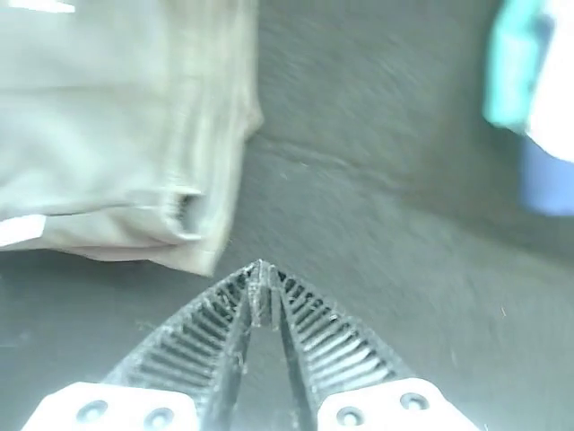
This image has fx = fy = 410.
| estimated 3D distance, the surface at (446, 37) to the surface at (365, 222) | 11.5cm |
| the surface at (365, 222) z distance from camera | 21.9cm |
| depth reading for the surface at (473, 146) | 22.7cm |
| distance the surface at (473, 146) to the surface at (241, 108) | 13.0cm |
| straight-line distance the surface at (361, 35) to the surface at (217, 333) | 19.0cm |
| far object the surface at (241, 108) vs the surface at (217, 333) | the surface at (241, 108) |
